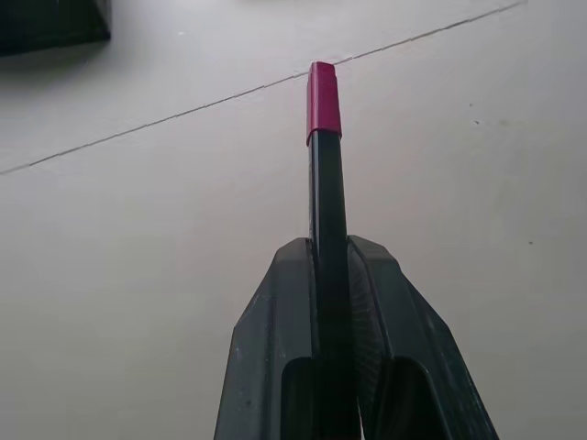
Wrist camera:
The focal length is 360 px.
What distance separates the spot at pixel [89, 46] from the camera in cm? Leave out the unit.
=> 29.2
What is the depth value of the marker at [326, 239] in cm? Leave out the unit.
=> 9.0
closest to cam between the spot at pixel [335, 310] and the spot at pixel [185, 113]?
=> spot at pixel [335, 310]
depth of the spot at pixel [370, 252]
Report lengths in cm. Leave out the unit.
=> 7.9
